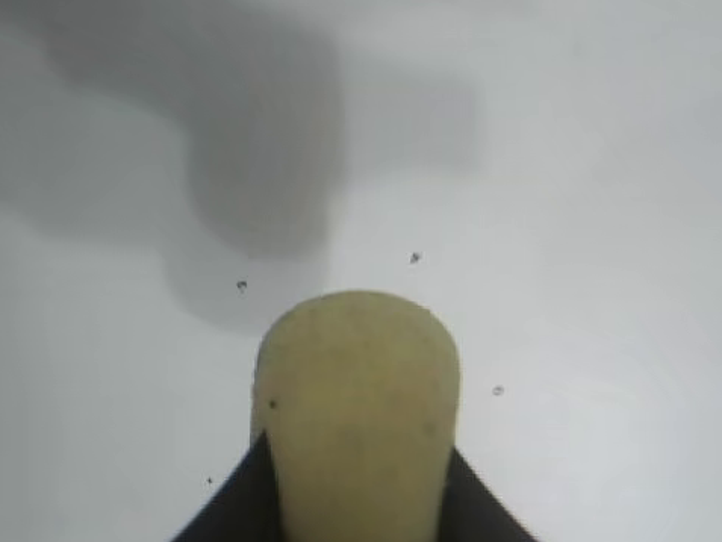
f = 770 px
I want to know how far point x=162, y=247 is from the camera. Give it in centimetres.
roughly 21.4 cm
How far away from the viewer does point x=327, y=23 sit in centimetres?
roughly 20.2 cm
How far from the camera would you say point x=497, y=200 is in centimetres?
roughly 21.0 cm
From the viewpoint of this shot, is point x=18, y=111 under 40 cm away?
yes
Estimate how far point x=516, y=408 lies from point x=327, y=23 in the physical scene. Give it in centimetres.
roughly 11.6 cm
What's the camera depth reading for point x=361, y=24 in centimetres?
roughly 20.2 cm
Tell me the distance from the viewpoint to point x=516, y=408. Give it in centimetres.
roughly 21.7 cm
